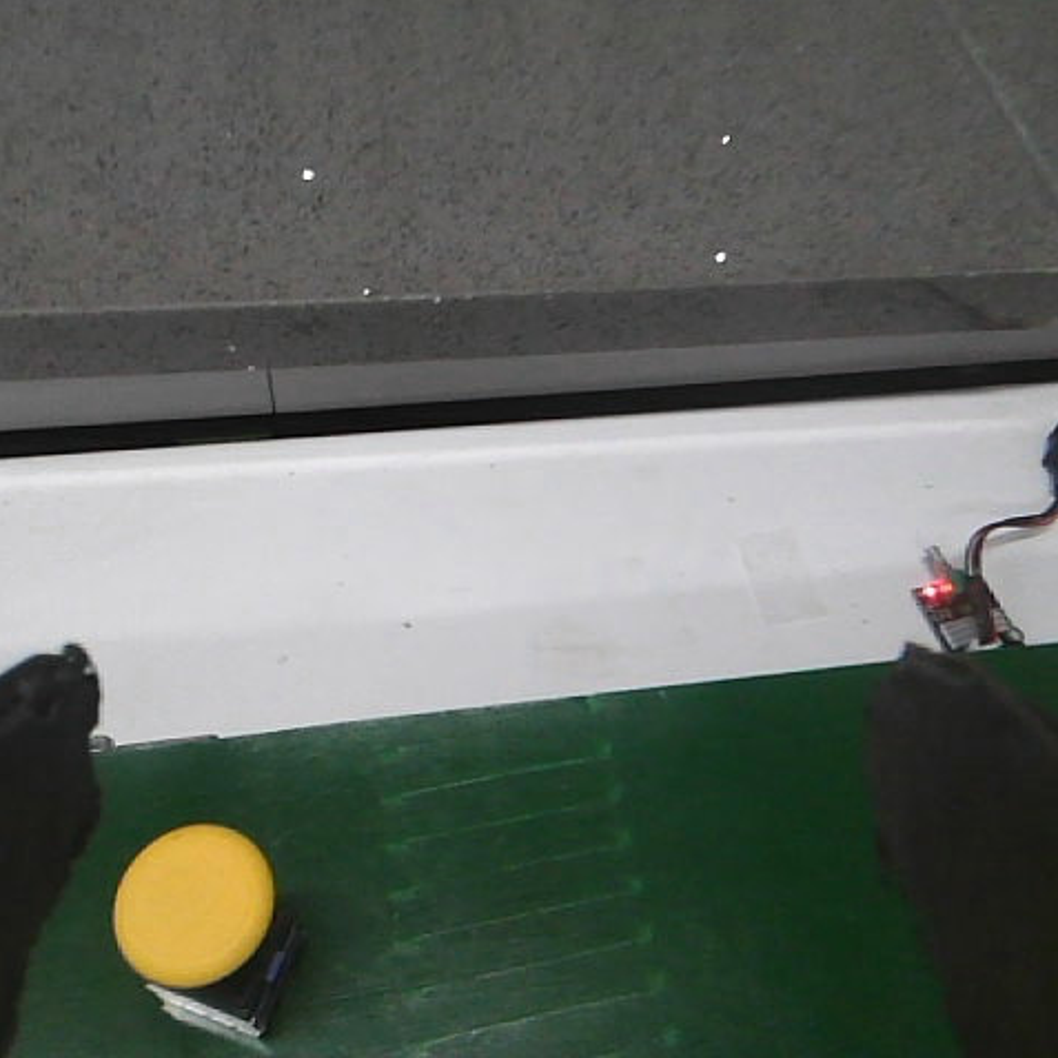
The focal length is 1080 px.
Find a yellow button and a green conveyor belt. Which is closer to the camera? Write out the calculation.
Yellow button: pixel (191, 914), depth ≈ 24.0 cm
Green conveyor belt: pixel (626, 870), depth ≈ 34.6 cm
Compare the depths: 24.0 < 34.6
Closer to the camera: yellow button
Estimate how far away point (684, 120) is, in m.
0.541
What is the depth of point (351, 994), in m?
0.321
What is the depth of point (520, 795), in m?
0.357
